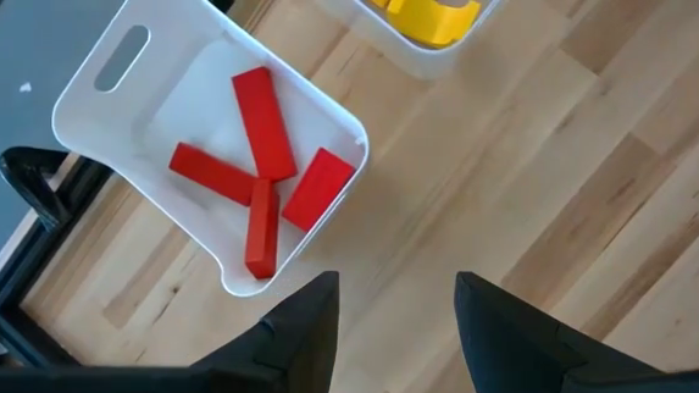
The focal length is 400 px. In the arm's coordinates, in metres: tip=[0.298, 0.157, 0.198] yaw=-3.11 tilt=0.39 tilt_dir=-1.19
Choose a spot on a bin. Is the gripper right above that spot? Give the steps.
Bin: at (109, 116)
Spot straight below the gripper: (418, 250)
Gap right in the image ≈ -0.236 m
Gap up in the image ≈ 0.107 m
Image right, in the arm's axes = (cos(yaw), sin(yaw)) = (cos(-3.11), sin(-3.11)) = (-1.000, -0.032)
Image up, in the arm's axes = (-sin(yaw), cos(yaw)) = (0.032, -1.000)
Move = gap right · image right + gap up · image up = -0.236 · (-1.000, -0.032) + 0.107 · (0.032, -1.000) = (0.239, -0.099) m
Target = tip + move = (0.298, 0.157) + (0.239, -0.099) = (0.537, 0.058) m
Length of the move = √(0.239² + (-0.099)²) = 0.259 m
Lined up (within 0.02 m)? 0.259 ≥ 0.02, so no
